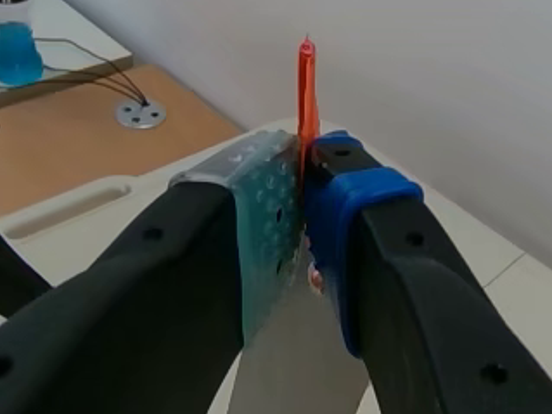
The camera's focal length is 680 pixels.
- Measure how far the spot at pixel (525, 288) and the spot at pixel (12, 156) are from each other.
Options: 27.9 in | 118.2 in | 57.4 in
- 27.9 in
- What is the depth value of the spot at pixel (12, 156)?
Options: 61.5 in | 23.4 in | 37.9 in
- 37.9 in
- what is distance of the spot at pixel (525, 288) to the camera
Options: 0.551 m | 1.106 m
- 0.551 m
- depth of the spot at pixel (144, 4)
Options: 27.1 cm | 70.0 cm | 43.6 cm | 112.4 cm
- 112.4 cm
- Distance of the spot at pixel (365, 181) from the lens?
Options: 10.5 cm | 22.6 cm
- 10.5 cm
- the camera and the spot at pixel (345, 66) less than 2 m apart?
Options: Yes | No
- Yes
